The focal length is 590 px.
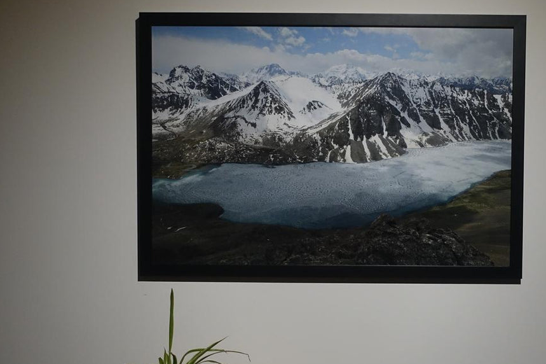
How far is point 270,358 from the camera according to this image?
68.8 inches

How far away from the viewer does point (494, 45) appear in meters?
1.65

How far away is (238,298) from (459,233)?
681 mm

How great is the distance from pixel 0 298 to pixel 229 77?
3.14 feet

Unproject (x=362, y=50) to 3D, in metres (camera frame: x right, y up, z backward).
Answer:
(0.26, 0.38, -1.71)

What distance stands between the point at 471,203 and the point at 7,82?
4.67 feet

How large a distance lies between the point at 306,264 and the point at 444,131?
1.85 feet

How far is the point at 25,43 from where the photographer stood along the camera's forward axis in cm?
185

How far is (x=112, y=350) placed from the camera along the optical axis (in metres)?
1.81

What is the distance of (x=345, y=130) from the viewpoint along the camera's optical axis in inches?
67.7

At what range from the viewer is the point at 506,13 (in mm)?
1669

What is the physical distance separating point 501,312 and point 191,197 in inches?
38.5

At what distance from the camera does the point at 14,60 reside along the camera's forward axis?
186 centimetres

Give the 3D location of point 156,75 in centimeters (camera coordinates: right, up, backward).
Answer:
(-34, 31, -178)

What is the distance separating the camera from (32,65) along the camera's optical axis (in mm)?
1848

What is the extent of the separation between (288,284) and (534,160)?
0.81 m

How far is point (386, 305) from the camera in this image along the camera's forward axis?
67.5 inches

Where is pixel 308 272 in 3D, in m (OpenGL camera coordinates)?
(0.11, -0.26, -1.72)
